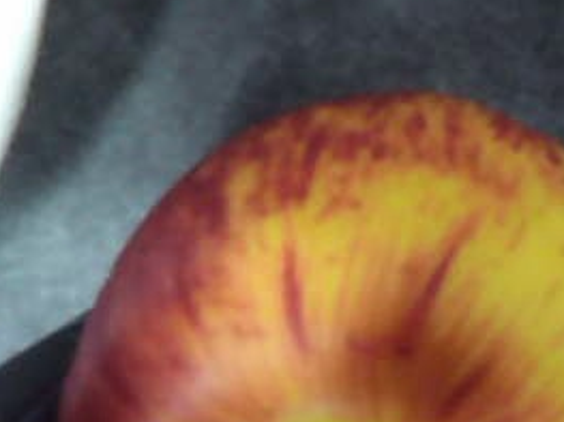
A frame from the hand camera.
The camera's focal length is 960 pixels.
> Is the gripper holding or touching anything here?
I can't see any clear contact between a gripper and anything in this view.
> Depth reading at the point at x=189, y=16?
13.8 cm
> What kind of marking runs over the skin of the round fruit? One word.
Streaks
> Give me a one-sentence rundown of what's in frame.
A blurry close-up of a round red and yellow fruit, likely an apple or a nectarine, in front of a grey surface, with a bit of something white at the top left.
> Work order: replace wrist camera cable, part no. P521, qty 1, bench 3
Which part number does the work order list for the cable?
Part no. P521
